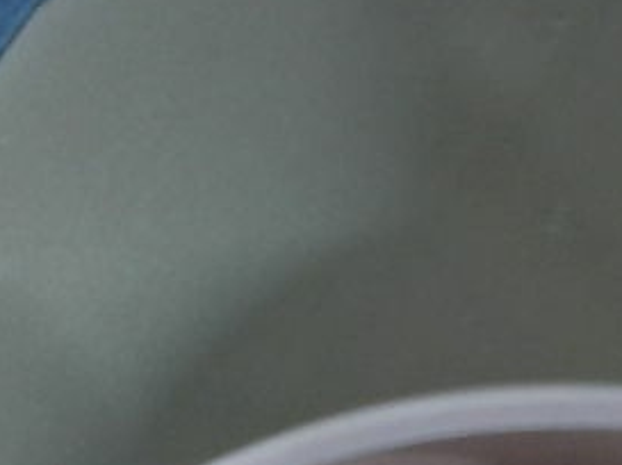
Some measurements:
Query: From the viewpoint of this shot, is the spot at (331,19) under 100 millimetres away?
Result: No.
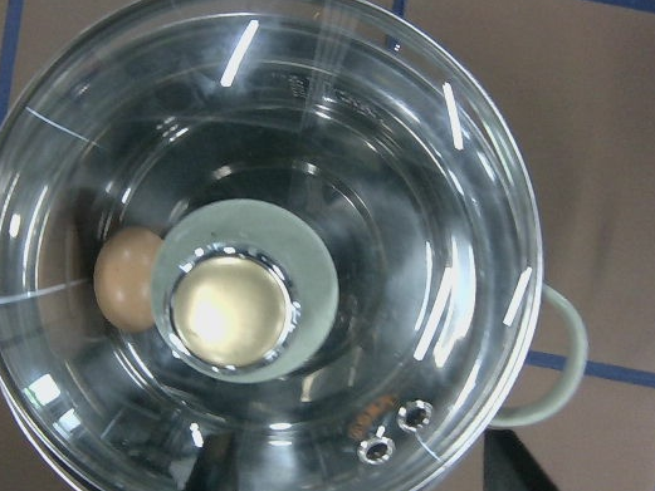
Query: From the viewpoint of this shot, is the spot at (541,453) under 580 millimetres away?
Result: Yes.
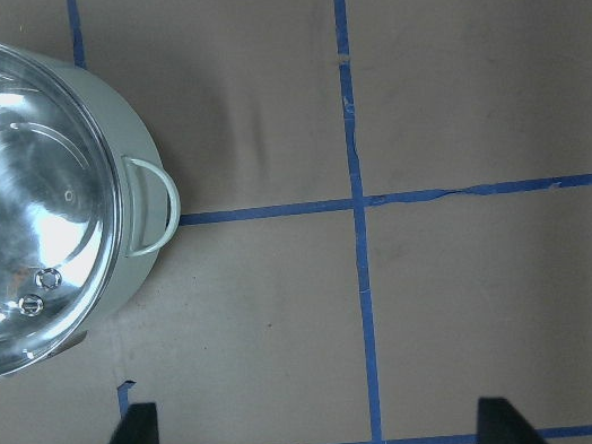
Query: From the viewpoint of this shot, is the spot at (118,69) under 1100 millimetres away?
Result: Yes.
